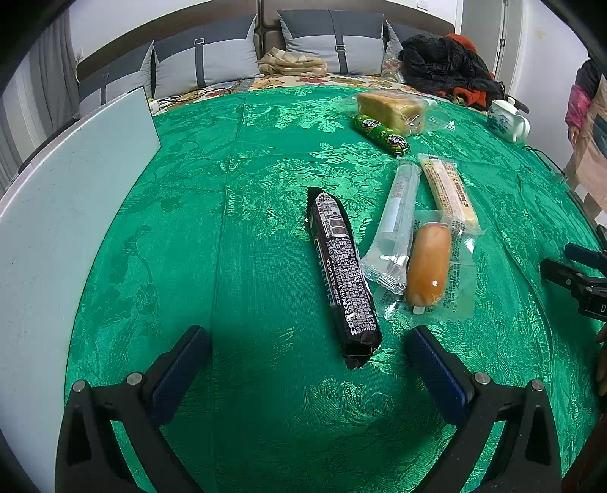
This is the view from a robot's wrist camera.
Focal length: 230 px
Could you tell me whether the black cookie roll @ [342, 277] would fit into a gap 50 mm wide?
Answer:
Yep
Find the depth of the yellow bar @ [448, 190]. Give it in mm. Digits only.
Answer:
161
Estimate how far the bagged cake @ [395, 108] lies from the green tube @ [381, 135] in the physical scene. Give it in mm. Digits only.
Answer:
47
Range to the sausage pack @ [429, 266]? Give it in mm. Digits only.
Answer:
115
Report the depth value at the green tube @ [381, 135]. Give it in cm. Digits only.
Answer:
21.9
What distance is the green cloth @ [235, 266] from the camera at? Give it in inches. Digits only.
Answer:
5.4
